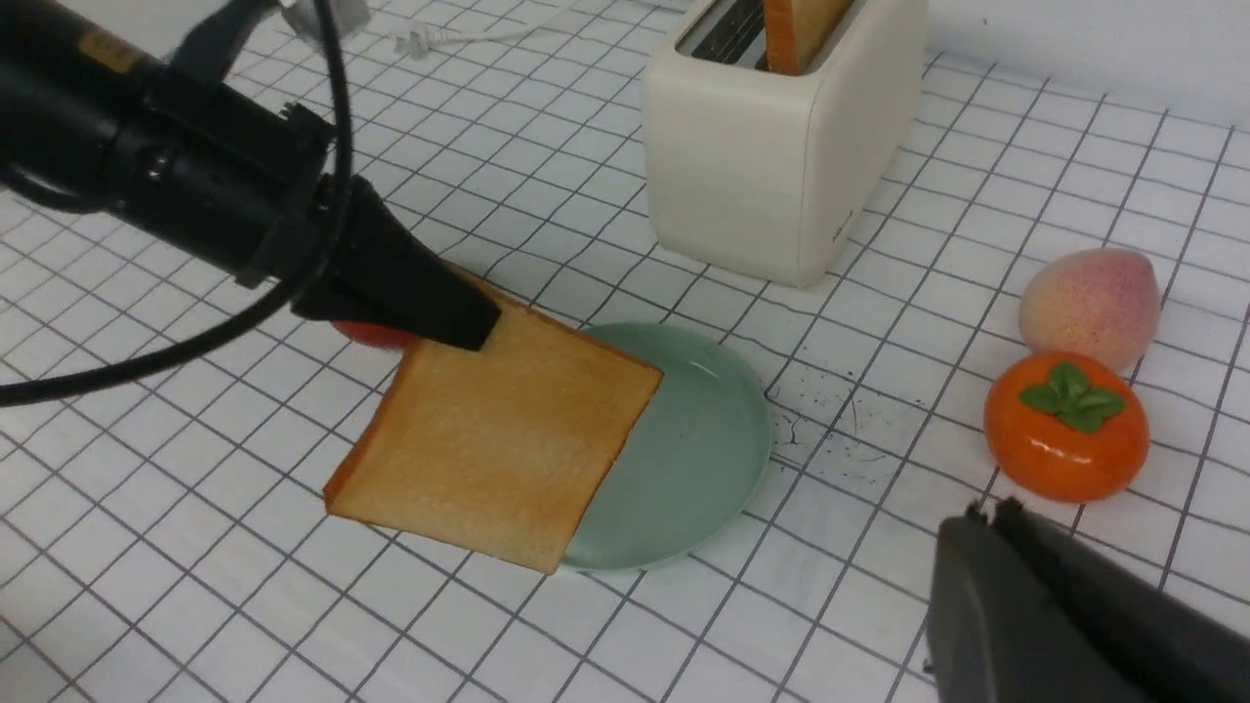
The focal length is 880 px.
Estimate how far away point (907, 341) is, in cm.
58.5
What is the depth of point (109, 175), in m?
0.309
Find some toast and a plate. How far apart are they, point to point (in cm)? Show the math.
Toast: at (479, 460), depth ≈ 41.0 cm
Plate: at (684, 479), depth ≈ 53.2 cm
Offset in the image plane ≈ 10.3 cm
Depth offset = 53.2 − 41.0 = 12.2 cm
Total distance = √(offset in the image plane² + depth offset²) = √(10.3² + 12.2²) = 16.0 cm
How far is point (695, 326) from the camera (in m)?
0.619
